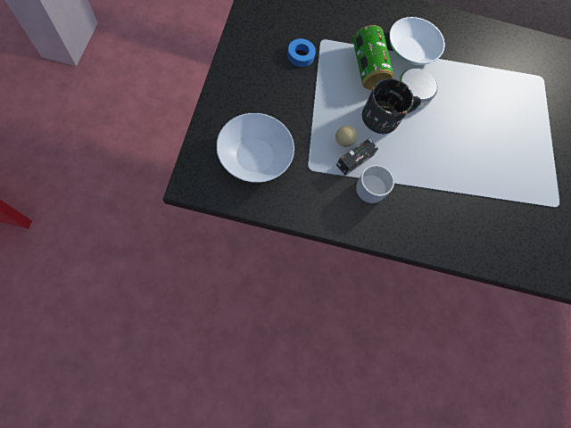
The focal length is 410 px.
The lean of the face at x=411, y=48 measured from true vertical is 90°.
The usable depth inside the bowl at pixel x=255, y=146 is 3.7cm.
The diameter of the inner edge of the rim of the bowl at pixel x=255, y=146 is 14.3cm.
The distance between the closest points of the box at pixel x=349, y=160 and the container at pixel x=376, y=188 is 2.1cm.
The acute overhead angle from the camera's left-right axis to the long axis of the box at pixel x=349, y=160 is 38°.
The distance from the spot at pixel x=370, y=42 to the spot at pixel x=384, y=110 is 17.2cm.
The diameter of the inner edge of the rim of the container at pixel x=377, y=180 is 5.9cm.
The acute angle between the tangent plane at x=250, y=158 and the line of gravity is 90°.
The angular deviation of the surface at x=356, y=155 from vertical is 89°.
